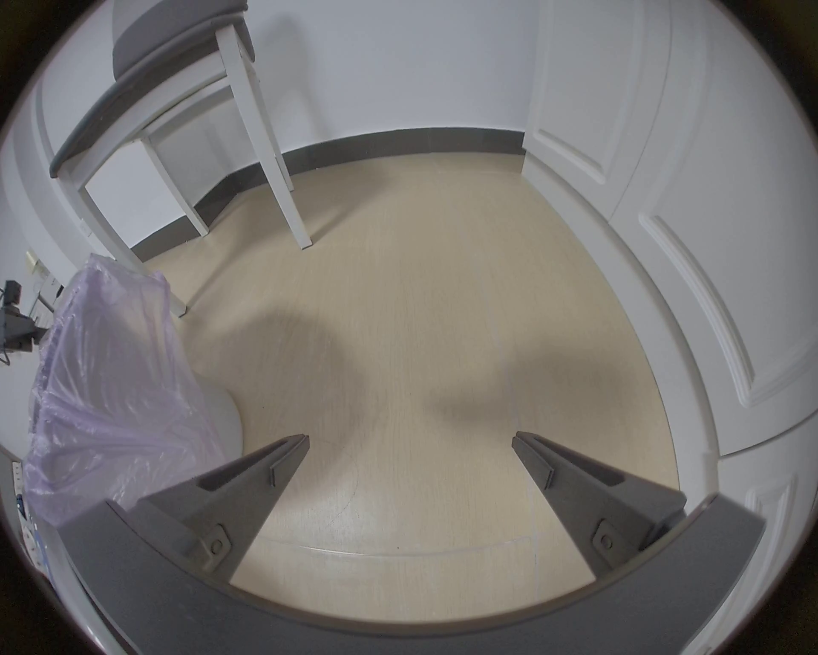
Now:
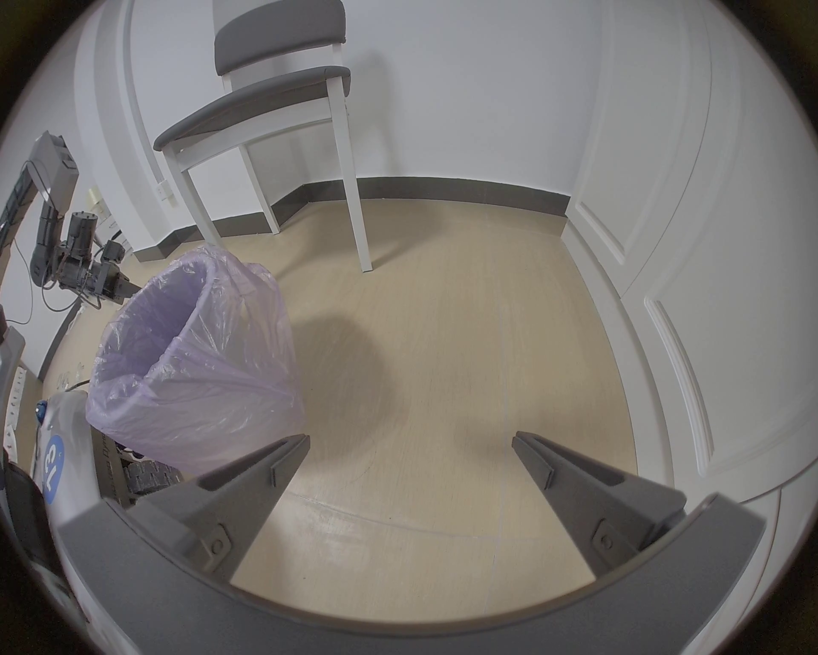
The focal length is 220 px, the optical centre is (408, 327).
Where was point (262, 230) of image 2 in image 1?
[190, 236]
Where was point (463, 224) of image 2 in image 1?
[411, 175]
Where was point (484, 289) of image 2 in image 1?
[448, 238]
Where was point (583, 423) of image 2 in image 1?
[599, 372]
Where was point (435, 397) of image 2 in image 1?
[416, 381]
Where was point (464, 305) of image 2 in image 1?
[429, 260]
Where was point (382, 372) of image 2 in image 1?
[343, 365]
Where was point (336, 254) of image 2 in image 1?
[269, 238]
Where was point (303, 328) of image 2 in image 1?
[242, 332]
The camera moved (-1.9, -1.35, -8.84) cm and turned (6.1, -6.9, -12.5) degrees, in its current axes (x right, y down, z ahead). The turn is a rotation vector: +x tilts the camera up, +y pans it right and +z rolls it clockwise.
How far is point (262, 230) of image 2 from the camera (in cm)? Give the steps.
Same point in image 1: (190, 236)
Lens distortion: too large to triangulate
Estimated depth ≈ 74.1 cm
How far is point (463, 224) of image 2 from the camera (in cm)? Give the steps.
Same point in image 1: (411, 175)
Lens distortion: too large to triangulate
Estimated depth ≈ 68.7 cm
